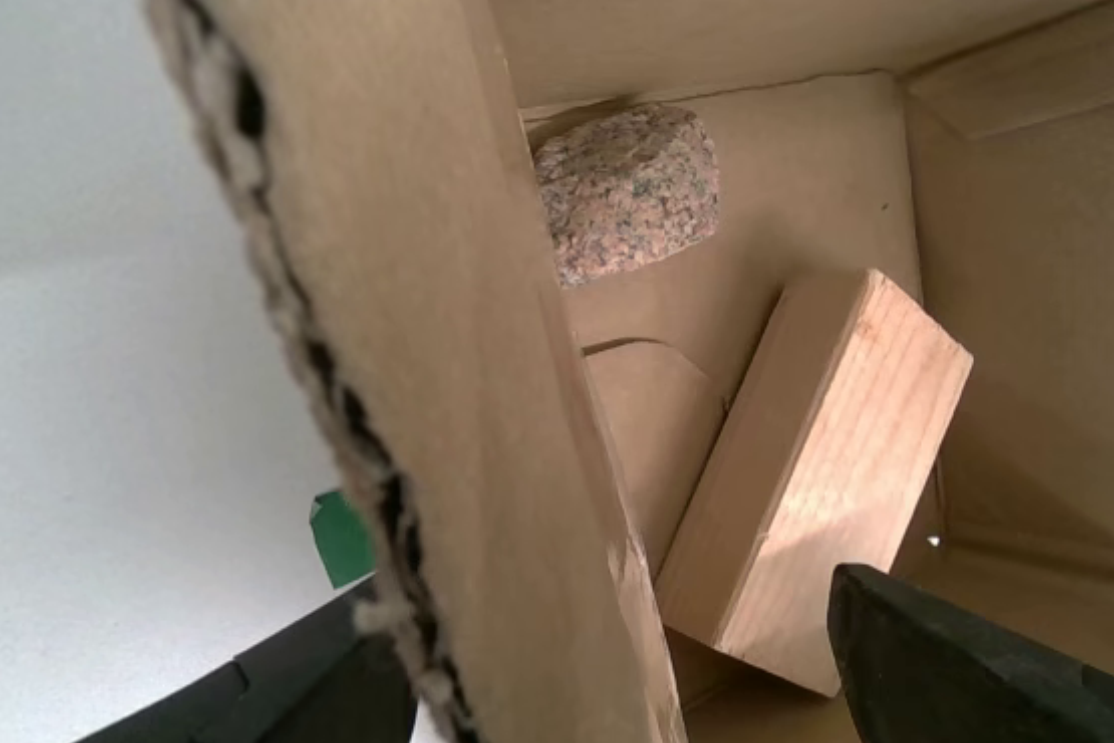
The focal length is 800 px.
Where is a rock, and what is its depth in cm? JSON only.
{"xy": [631, 177], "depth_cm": 20.2}
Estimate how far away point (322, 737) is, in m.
0.071
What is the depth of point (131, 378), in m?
0.175
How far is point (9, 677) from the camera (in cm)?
17.0
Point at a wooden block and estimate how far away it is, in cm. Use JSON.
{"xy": [827, 444], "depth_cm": 22.9}
